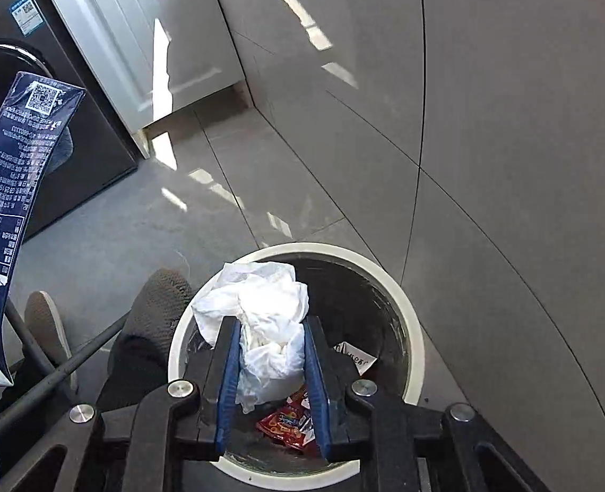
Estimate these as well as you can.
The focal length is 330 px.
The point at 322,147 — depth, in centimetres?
63.3 centimetres

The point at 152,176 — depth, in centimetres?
92.1 centimetres

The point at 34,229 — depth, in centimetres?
87.5 centimetres

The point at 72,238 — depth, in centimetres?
83.9 centimetres

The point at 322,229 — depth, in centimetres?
70.9 centimetres

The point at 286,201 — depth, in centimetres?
77.0 centimetres

